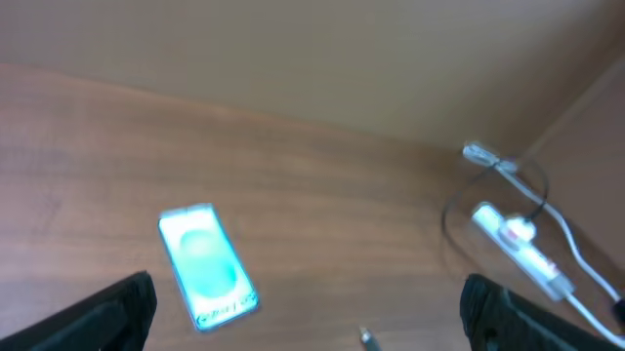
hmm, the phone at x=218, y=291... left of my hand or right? left
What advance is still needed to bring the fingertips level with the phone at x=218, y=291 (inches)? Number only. 6.9
